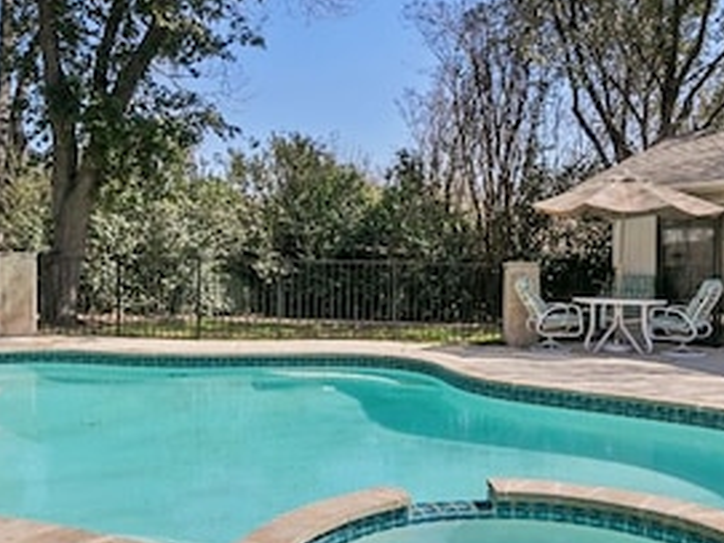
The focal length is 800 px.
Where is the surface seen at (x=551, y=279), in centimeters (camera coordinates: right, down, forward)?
(369, 18, 1566)

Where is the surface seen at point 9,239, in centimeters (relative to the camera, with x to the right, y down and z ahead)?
(-678, -59, 1547)

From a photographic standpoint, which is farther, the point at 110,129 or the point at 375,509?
the point at 110,129

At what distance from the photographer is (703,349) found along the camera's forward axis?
1184cm

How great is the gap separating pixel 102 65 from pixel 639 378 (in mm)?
10508

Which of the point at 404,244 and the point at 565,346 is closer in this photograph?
the point at 565,346

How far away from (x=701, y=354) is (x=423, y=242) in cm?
610

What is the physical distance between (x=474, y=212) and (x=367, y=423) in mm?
9749

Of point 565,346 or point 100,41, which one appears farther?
point 100,41

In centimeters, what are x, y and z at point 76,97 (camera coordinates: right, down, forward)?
(-478, -288, 1355)

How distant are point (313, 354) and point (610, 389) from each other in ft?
13.5

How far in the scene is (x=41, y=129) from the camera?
14373 mm

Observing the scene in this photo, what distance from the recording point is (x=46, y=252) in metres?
13.8

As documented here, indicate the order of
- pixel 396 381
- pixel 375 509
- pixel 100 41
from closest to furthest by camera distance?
pixel 375 509, pixel 396 381, pixel 100 41

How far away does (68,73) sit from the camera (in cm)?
1422

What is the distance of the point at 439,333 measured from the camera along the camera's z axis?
13636 mm

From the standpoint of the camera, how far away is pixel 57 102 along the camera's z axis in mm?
13545

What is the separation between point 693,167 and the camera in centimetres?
1273

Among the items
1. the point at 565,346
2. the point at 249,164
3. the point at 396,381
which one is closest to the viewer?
the point at 396,381

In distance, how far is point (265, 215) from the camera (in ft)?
53.6

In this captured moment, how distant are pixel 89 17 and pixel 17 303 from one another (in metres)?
5.34

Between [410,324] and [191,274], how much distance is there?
438cm

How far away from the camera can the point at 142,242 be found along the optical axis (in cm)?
1562
